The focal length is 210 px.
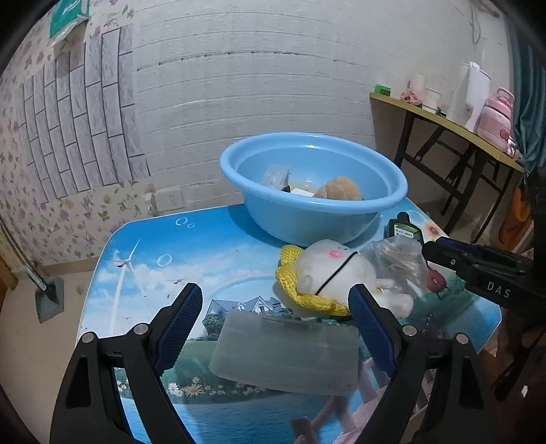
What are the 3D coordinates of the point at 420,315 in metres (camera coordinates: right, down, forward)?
(0.167, 0.099, 0.181)

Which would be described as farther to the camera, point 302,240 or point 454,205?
point 454,205

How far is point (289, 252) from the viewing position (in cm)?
20.5

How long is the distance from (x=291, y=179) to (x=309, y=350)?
0.286 m

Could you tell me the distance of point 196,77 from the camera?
0.492 metres

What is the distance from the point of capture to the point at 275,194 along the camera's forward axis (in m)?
0.180

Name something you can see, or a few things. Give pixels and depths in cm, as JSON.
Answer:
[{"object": "frosted tub", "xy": [287, 352], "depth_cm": 13.5}, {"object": "white plush", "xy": [333, 270], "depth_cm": 15.7}]

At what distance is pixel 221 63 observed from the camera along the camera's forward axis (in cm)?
48.5

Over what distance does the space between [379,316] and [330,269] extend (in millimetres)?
83

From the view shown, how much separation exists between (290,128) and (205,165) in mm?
337

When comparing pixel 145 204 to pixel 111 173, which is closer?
pixel 111 173

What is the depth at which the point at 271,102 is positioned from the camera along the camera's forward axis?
0.623 m

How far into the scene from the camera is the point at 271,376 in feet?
0.397

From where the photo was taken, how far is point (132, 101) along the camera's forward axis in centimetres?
46.5

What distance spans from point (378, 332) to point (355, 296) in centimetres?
2.9

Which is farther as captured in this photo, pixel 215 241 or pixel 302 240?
pixel 215 241

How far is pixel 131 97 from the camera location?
456mm

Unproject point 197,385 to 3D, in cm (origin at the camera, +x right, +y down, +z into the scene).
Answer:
(-6.5, 13.2, 13.2)
